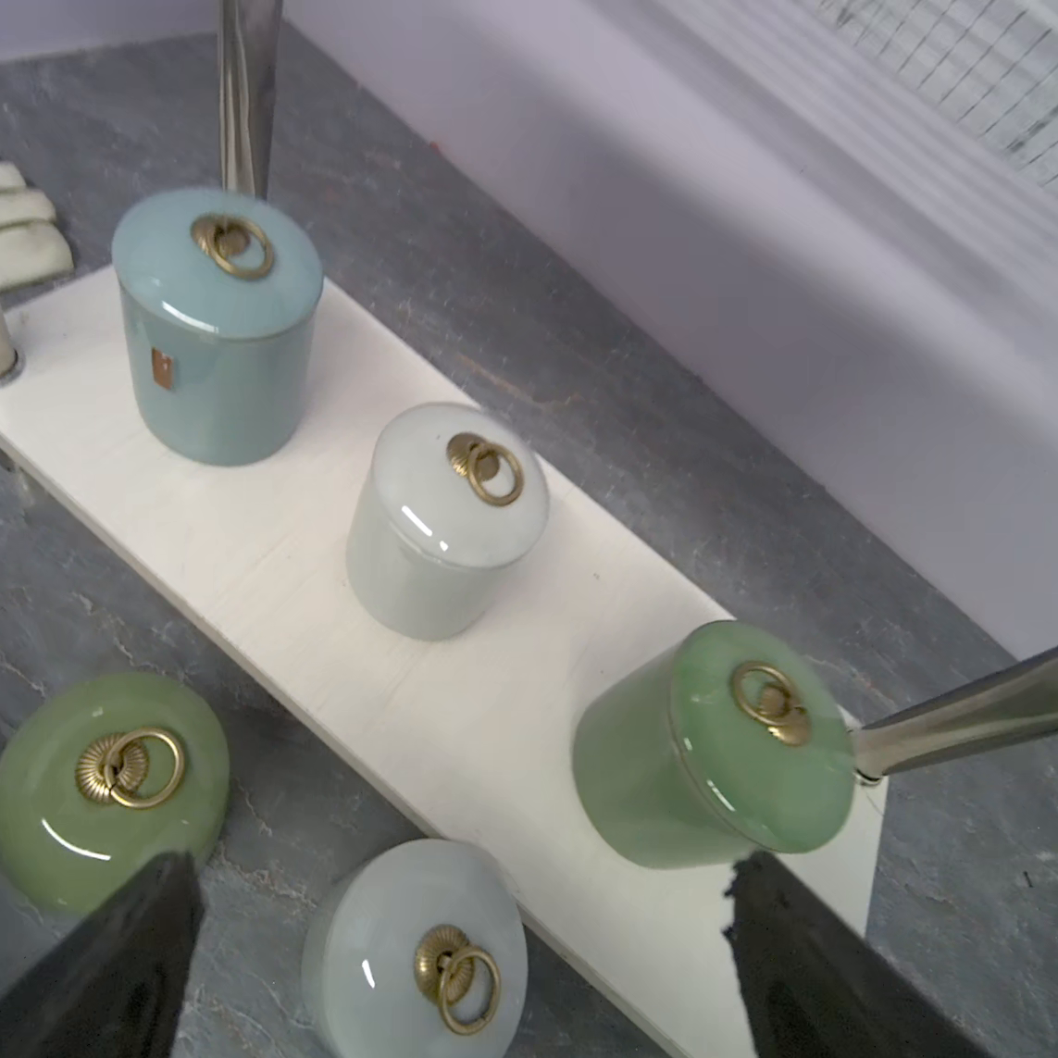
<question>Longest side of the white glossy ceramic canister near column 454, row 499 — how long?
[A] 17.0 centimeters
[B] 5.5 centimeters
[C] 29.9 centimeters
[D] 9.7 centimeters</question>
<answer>D</answer>
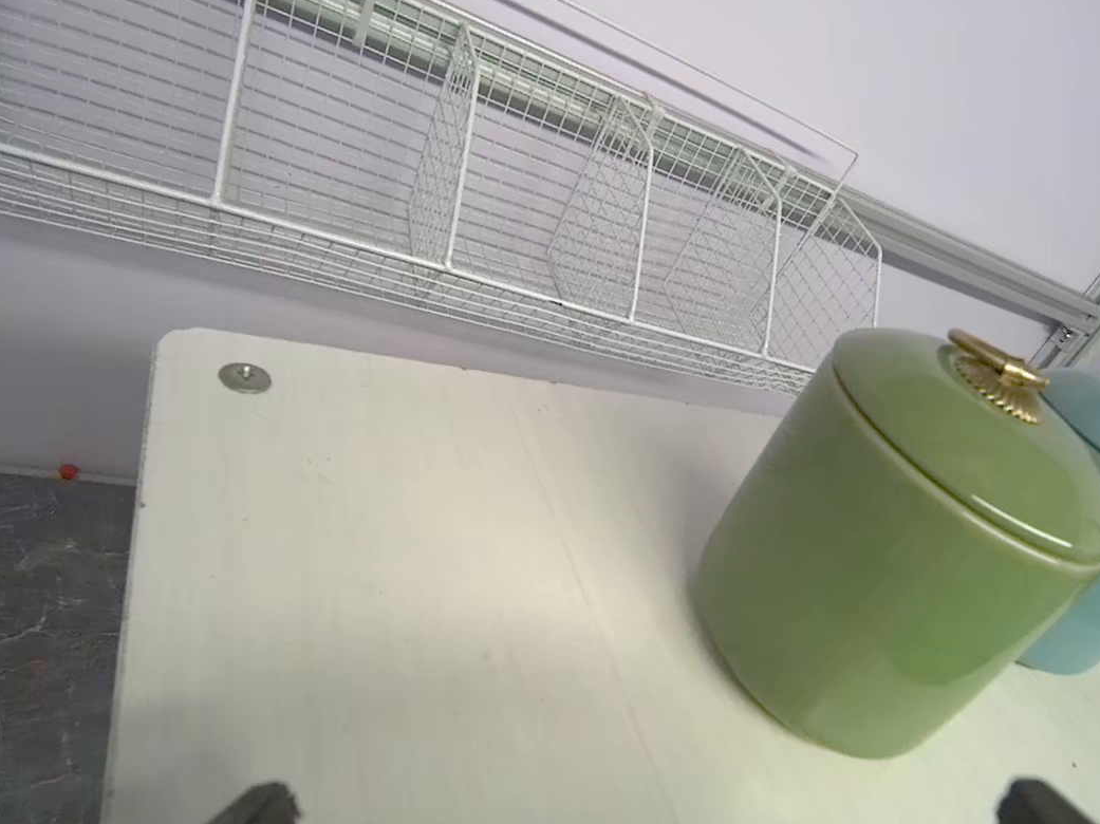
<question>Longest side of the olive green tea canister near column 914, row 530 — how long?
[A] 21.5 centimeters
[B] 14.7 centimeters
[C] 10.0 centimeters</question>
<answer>C</answer>
